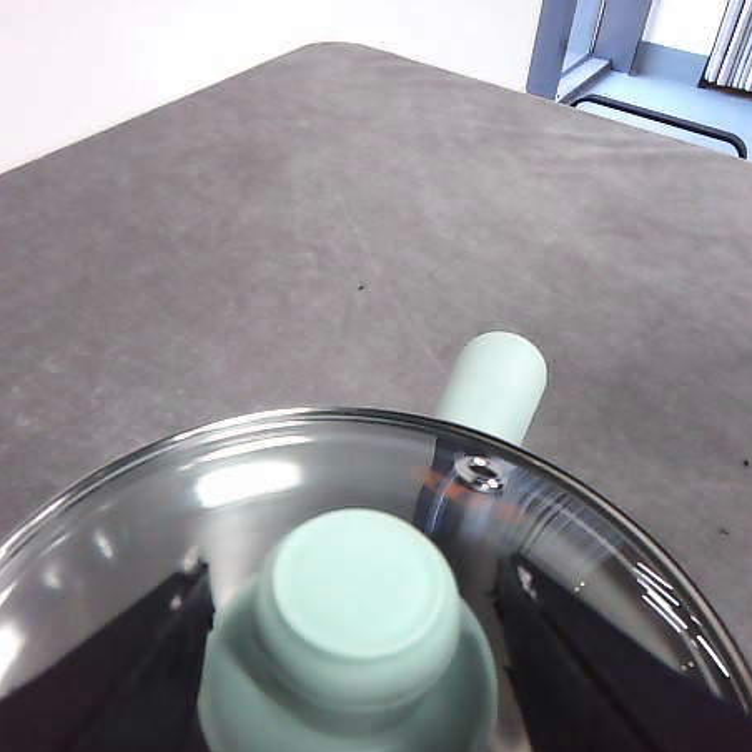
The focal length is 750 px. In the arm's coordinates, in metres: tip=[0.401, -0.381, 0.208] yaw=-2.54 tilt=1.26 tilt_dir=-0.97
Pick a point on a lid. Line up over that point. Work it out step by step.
Lid: at (213, 491)
Going straight down, the gripper lands at: (356, 553)
Gap right in the picture ≈ -0.032 m
Gap up in the picture ≈ 0.035 m
Picture right, in the arm's axes = (cos(yaw), sin(yaw)) = (cos(-2.54), sin(-2.54)) = (-0.824, -0.566)
Picture up, in the arm's axes = (-sin(yaw), cos(yaw)) = (0.566, -0.824)
Move = gap right · picture right + gap up · picture up = -0.032 · (-0.824, -0.566) + 0.035 · (0.566, -0.824) = (0.046, -0.011) m
Goal = tip + move = (0.401, -0.381) + (0.046, -0.011) = (0.447, -0.392) m
Distance to move = √(0.046² + (-0.011)²) = 0.047 m
Lined up before the move (within 0.02 m)? 0.047 ≥ 0.02, so no
